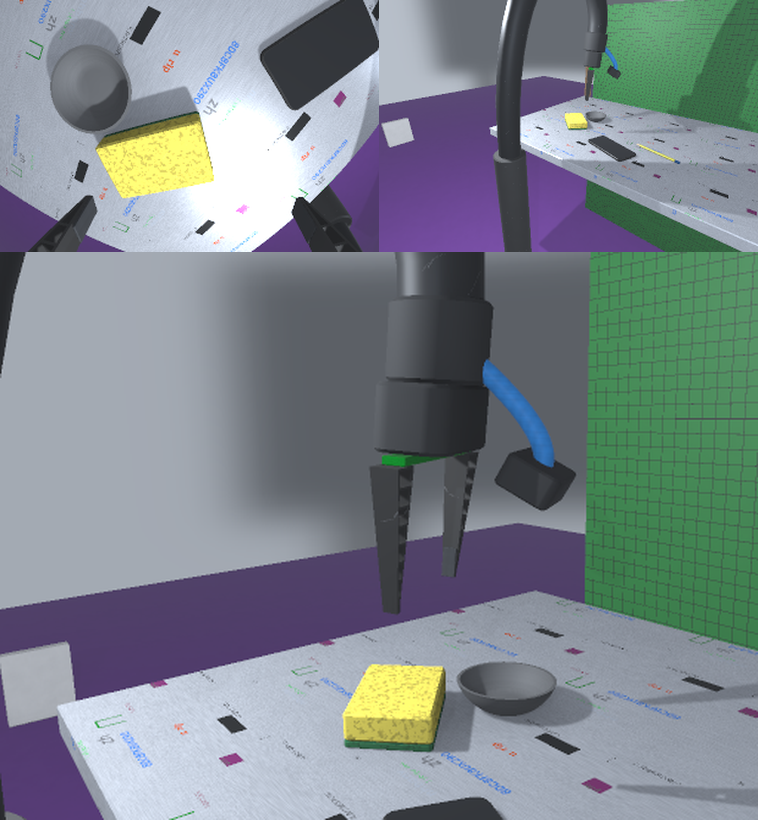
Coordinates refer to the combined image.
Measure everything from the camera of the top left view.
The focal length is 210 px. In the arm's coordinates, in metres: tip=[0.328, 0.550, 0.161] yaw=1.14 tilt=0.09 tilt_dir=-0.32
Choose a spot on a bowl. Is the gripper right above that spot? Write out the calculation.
Bowl: pixel (90, 88)
Going straight down, the gripper lands at: (193, 128)
Offset right in the picture ≈ -0.105 m
Offset up in the picture ≈ 0.034 m
Picture right, in the arm's axes = (cos(yaw), sin(yaw)) = (cos(1.14), sin(1.14)) = (0.418, 0.909)
Picture up, in the arm's axes = (-sin(yaw), cos(yaw)) = (-0.909, 0.418)
Move = offset right × picture right + offset up × picture up = -0.105 × (0.418, 0.909) + 0.034 × (-0.909, 0.418) = (-0.075, -0.081) m
Goal = tip + move = (0.328, 0.550) + (-0.075, -0.081) = (0.253, 0.469) m
Distance to move = √((-0.075)² + (-0.081)²) = 0.110 m
Lined up (within 0.02 m)? 0.110 ≥ 0.02, so no
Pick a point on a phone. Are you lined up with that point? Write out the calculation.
Phone: pixel (321, 50)
Going straight down, the gripper lands at: (193, 128)
Offset right in the picture ≈ 0.128 m
Offset up in the picture ≈ 0.082 m
Picture right, in the arm's axes = (cos(yaw), sin(yaw)) = (cos(1.14), sin(1.14)) = (0.418, 0.909)
Picture up, in the arm's axes = (-sin(yaw), cos(yaw)) = (-0.909, 0.418)
Move = offset right × picture right + offset up × picture up = 0.128 × (0.418, 0.909) + 0.082 × (-0.909, 0.418) = (-0.021, 0.151) m
Goal = tip + move = (0.328, 0.550) + (-0.021, 0.151) = (0.307, 0.701) m
Distance to move = √((-0.021)² + 0.151²) = 0.152 m
Lined up (within 0.02 m)? 0.152 ≥ 0.02, so no
